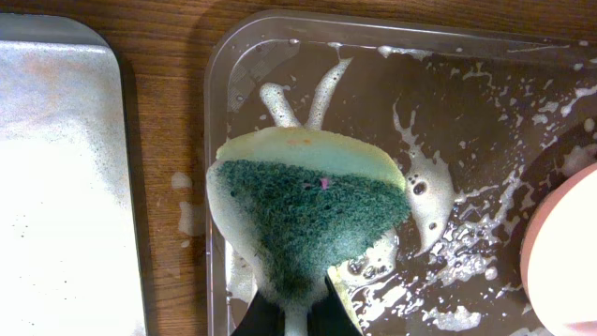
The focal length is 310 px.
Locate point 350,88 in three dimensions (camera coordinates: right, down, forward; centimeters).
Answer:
(3.7, -5.5, 21.3)

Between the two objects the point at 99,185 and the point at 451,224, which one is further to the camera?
the point at 451,224

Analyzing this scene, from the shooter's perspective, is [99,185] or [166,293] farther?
[166,293]

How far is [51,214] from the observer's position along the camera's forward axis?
199 mm

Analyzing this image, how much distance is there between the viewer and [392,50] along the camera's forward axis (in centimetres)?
21.1

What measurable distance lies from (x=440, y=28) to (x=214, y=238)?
219mm

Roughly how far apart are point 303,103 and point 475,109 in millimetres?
135

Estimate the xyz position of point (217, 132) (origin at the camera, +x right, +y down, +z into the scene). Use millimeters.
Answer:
(-54, -24, 205)

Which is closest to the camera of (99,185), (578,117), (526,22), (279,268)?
(279,268)

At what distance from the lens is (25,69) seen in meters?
0.178

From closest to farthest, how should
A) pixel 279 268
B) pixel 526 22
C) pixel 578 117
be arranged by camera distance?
pixel 279 268
pixel 526 22
pixel 578 117

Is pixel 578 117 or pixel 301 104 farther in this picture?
pixel 578 117

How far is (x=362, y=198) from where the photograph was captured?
0.251 feet

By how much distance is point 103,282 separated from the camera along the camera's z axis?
0.214m

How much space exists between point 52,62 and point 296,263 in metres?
0.198

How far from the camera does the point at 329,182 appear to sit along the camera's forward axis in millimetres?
75

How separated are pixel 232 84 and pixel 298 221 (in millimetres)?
149

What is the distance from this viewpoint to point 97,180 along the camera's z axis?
0.199m

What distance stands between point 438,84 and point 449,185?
0.080m

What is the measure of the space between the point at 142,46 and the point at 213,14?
0.158ft

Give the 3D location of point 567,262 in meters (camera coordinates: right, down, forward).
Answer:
(0.249, 0.087, 0.277)

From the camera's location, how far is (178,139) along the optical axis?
20.5 cm

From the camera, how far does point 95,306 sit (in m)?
0.216
